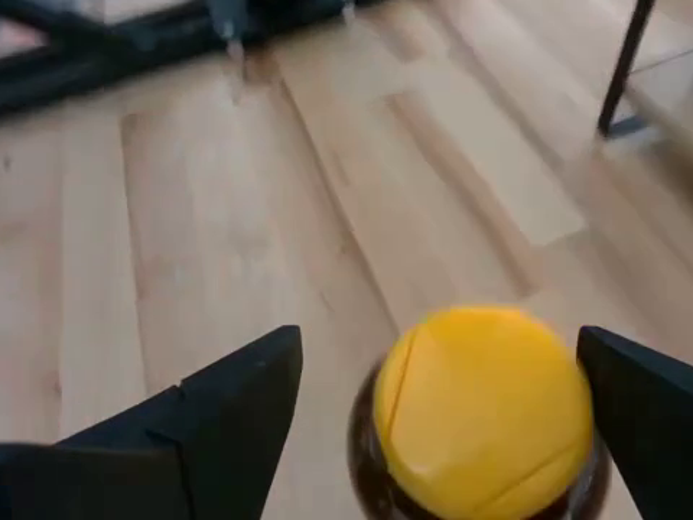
I'd like the distance from the camera to the yellow cap seen at x=484, y=408. Roughly is fine. Answer in a sentence. -> The yellow cap seen at x=484, y=408 lies at roughly 4in from the camera.
